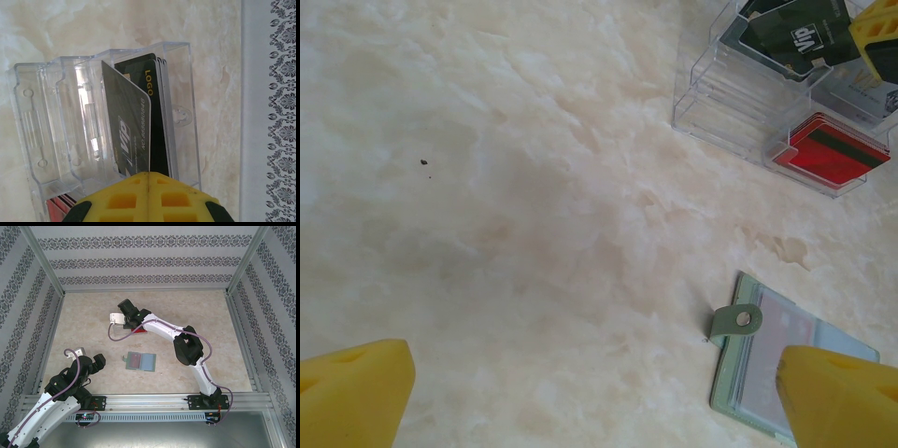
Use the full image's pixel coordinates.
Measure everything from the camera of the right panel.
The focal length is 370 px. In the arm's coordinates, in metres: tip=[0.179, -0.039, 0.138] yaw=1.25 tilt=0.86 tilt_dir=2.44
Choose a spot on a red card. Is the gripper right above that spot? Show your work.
Red card: at (831, 151)
Going straight down, the gripper lands at: (502, 354)
Error right in the picture ~ 0.263 m
Error up in the picture ~ 0.172 m
Picture right, in the arm's axes = (cos(yaw), sin(yaw)) = (cos(1.25), sin(1.25)) = (0.315, 0.949)
Picture up, in the arm's axes = (-sin(yaw), cos(yaw)) = (-0.949, 0.315)
Move = error right * picture right + error up * picture up = 0.263 * (0.315, 0.949) + 0.172 * (-0.949, 0.315) = (-0.080, 0.304) m
Goal = tip + move = (0.179, -0.039) + (-0.080, 0.304) = (0.099, 0.265) m
Distance to move = sqrt((-0.080)**2 + 0.304**2) = 0.314 m
Lined up (within 0.02 m)? 0.314 >= 0.02, so no
